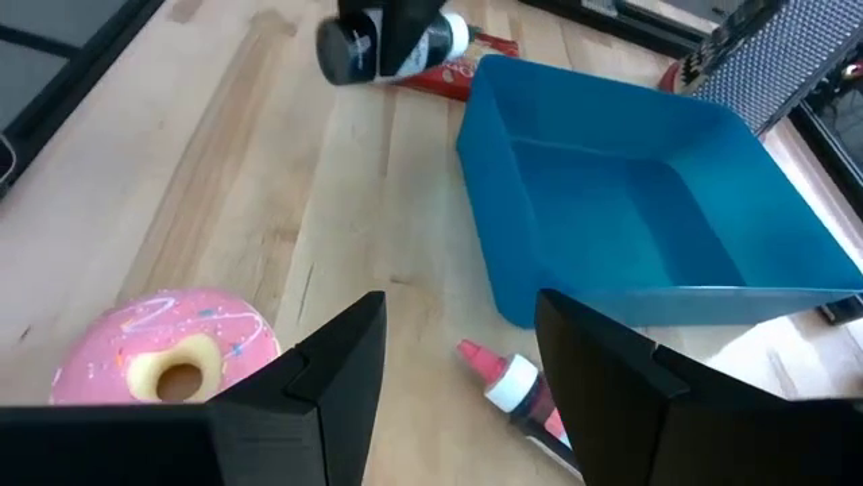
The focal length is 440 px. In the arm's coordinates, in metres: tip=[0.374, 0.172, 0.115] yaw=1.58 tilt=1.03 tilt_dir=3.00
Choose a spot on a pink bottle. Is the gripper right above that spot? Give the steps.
Pink bottle: pixel (517, 385)
Where the gripper would land: (388, 437)
Offset right in the image ~ 0.057 m
Offset up in the image ~ 0.021 m
Image right, in the arm's axes = (cos(yaw), sin(yaw)) = (cos(1.58), sin(1.58)) = (-0.009, 1.000)
Image up, in the arm's axes = (-sin(yaw), cos(yaw)) = (-1.000, -0.009)
Move = offset right * image right + offset up * image up = 0.057 * (-0.009, 1.000) + 0.021 * (-1.000, -0.009) = (-0.022, 0.057) m
New position = tip + move = (0.374, 0.172) + (-0.022, 0.057) = (0.352, 0.229) m
Length of the move = sqrt((-0.022)**2 + 0.057**2) = 0.061 m
Lined up (within 0.02 m)? 0.061 >= 0.02, so no
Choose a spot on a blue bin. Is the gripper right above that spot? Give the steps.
Blue bin: pixel (642, 213)
Where the gripper would land: (388, 437)
Offset right in the image ~ 0.204 m
Offset up in the image ~ 0.187 m
Image right, in the arm's axes = (cos(yaw), sin(yaw)) = (cos(1.58), sin(1.58)) = (-0.009, 1.000)
Image up, in the arm's axes = (-sin(yaw), cos(yaw)) = (-1.000, -0.009)
Move = offset right * image right + offset up * image up = 0.204 * (-0.009, 1.000) + 0.187 * (-1.000, -0.009) = (-0.189, 0.202) m
New position = tip + move = (0.374, 0.172) + (-0.189, 0.202) = (0.185, 0.374) m
Length of the move = sqrt((-0.189)**2 + 0.202**2) = 0.277 m
Lined up (within 0.02 m)? 0.277 >= 0.02, so no
